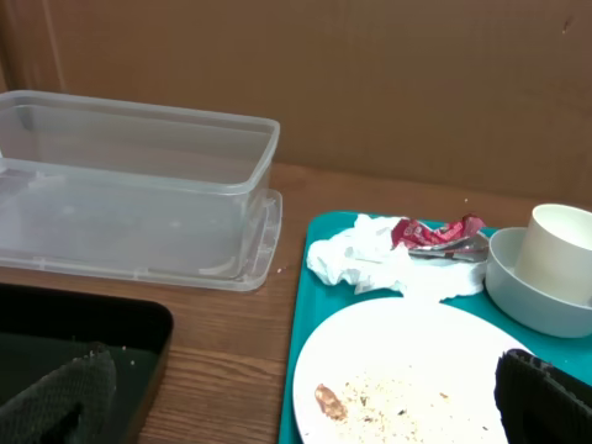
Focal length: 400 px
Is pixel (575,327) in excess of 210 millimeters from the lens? yes
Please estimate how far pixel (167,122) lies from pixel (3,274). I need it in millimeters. about 226 millimeters
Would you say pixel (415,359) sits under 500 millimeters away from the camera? yes
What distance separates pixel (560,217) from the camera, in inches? about 13.6 inches
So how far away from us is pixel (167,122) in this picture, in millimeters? about 470 millimeters
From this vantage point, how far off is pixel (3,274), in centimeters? about 35.1 centimeters
